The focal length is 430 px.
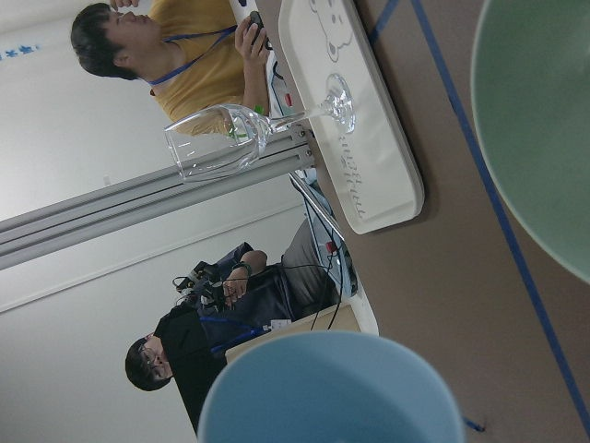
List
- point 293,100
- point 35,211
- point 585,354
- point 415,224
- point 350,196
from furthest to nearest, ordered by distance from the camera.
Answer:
1. point 293,100
2. point 35,211
3. point 350,196
4. point 415,224
5. point 585,354

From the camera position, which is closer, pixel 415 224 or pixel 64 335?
pixel 415 224

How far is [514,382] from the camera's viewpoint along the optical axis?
351 mm

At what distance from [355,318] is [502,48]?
1.154 m

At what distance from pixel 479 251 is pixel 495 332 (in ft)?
0.242

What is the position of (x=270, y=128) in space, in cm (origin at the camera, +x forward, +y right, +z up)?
(47.1, -2.7, 10.4)

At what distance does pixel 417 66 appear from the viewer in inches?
12.76

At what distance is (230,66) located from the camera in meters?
1.461

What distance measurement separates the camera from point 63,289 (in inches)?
93.69

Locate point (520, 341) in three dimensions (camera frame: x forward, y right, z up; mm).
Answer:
(321, 169, -88)

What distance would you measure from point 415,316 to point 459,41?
1.082ft

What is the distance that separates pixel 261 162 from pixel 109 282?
81.47 inches

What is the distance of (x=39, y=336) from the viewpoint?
2329 millimetres

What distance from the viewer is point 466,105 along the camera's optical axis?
0.285 m

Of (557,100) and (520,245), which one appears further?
(520,245)

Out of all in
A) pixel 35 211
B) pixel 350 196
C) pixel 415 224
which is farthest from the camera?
pixel 35 211

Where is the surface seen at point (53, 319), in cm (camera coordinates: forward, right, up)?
(235.1, -132.8, -52.6)

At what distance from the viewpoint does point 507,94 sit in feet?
0.605

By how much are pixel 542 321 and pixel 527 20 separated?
8.06 inches

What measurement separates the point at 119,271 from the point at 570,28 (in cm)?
254.7

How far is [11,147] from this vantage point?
2.451 meters

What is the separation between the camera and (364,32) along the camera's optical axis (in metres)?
0.377

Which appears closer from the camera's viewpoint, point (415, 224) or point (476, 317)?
point (476, 317)
